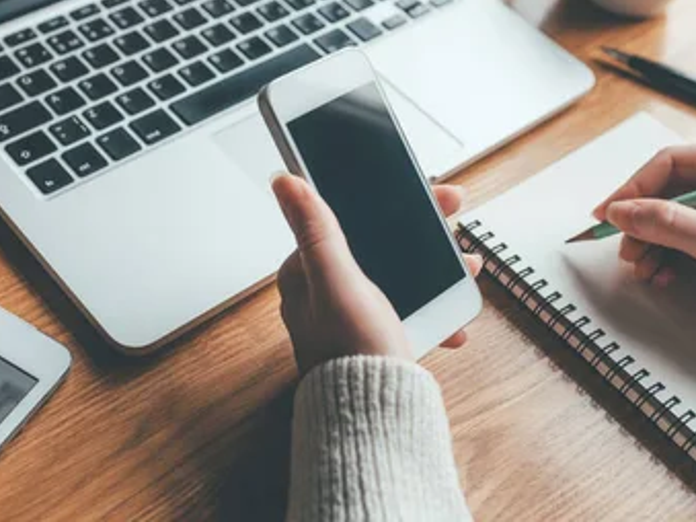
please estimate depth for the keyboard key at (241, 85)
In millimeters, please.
721 mm
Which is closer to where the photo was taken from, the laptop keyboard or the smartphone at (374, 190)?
the smartphone
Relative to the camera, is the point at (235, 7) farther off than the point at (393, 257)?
yes
